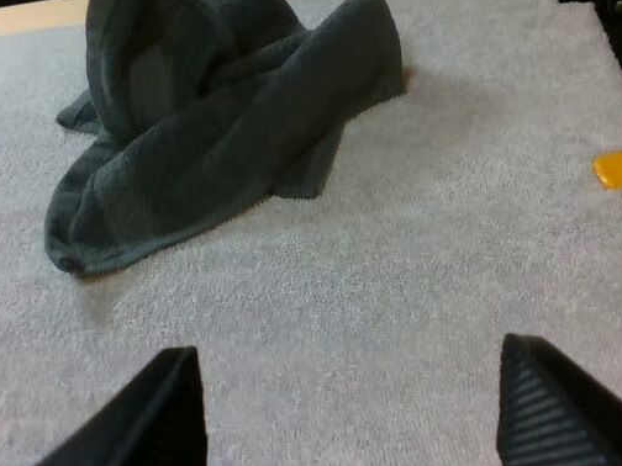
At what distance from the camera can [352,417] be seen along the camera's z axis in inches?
14.29

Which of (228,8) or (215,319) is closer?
(215,319)

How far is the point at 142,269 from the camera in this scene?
0.464 meters

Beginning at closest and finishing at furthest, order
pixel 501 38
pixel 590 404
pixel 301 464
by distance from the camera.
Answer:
pixel 590 404
pixel 301 464
pixel 501 38

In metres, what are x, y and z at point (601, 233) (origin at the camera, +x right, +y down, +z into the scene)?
(0.157, 0.000, 0.408)

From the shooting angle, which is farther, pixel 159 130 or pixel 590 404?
pixel 159 130

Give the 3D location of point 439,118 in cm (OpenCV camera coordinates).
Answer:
(8.7, -7.7, 50.5)

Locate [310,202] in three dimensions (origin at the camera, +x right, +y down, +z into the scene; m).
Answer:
(0.000, -0.019, 0.476)

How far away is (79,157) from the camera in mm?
505

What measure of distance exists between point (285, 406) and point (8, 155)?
335 millimetres

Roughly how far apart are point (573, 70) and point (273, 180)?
21.9 cm

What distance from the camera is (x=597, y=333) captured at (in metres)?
0.366

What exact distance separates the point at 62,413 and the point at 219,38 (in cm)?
25.7

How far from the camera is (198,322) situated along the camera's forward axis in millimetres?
425

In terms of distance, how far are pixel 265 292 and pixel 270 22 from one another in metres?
0.211

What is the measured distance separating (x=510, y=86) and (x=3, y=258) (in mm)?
359

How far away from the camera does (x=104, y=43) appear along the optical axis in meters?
0.462

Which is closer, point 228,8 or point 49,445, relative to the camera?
point 49,445

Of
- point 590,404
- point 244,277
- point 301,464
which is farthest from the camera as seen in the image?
point 244,277

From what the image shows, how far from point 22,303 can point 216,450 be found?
0.178 meters

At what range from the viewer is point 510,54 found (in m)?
0.536

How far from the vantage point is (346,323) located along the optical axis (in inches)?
15.86

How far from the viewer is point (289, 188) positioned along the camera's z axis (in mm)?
471
